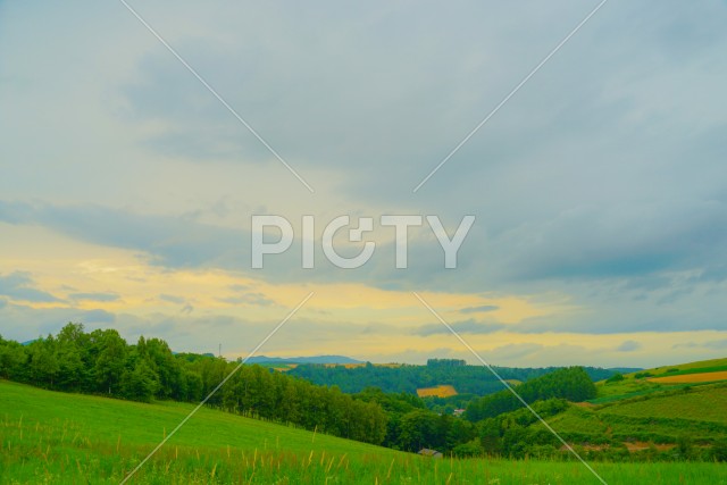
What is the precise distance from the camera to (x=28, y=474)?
11.0m

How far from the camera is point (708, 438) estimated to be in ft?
221

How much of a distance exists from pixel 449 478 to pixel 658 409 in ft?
272

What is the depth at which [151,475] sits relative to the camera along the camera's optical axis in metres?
9.89

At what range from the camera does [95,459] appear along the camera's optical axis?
459 inches

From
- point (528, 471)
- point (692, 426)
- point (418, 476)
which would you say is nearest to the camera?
point (418, 476)

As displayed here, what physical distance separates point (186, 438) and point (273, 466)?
5650 cm

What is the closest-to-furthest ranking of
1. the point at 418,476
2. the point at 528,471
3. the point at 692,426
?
the point at 418,476, the point at 528,471, the point at 692,426

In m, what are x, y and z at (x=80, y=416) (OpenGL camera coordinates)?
(-34.52, -21.17, -65.38)

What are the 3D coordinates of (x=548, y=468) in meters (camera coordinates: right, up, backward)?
(4.41, -5.41, -12.84)

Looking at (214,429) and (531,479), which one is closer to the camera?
(531,479)

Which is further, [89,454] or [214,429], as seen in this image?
[214,429]

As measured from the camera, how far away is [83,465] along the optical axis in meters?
11.2

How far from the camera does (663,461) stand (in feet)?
49.4

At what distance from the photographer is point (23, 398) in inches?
2707

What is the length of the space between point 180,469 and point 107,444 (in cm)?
555

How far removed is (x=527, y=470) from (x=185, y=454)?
7825mm

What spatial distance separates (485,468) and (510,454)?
6876 mm

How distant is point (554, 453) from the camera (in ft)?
54.2

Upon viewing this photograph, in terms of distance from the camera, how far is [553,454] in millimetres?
16391

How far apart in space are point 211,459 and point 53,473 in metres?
3.06

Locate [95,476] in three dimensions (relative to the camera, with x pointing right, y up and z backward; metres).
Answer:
(-5.12, -4.48, -10.27)

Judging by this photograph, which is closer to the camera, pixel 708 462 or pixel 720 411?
pixel 708 462
